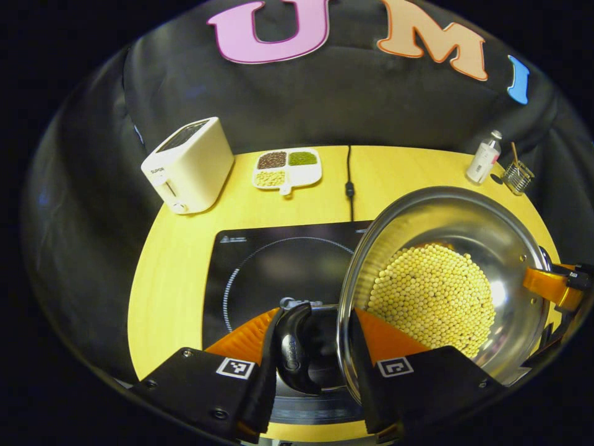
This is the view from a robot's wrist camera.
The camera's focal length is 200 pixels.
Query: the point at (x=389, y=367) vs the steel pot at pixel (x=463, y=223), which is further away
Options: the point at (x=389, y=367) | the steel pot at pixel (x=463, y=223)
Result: the steel pot at pixel (x=463, y=223)
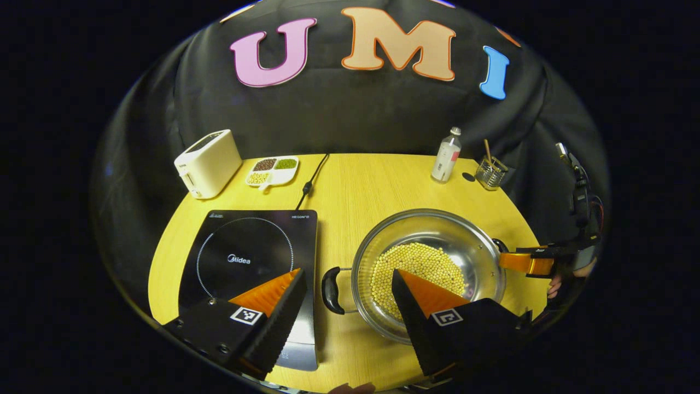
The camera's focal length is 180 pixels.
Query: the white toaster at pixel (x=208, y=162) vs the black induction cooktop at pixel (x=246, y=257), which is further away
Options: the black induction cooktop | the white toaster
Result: the white toaster
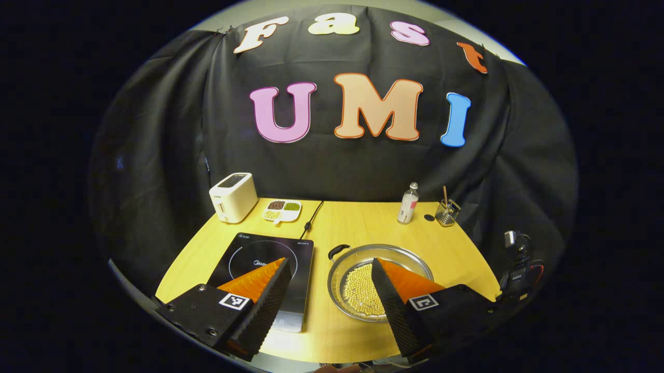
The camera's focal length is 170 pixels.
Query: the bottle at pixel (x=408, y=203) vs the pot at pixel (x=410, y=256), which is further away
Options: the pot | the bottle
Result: the bottle
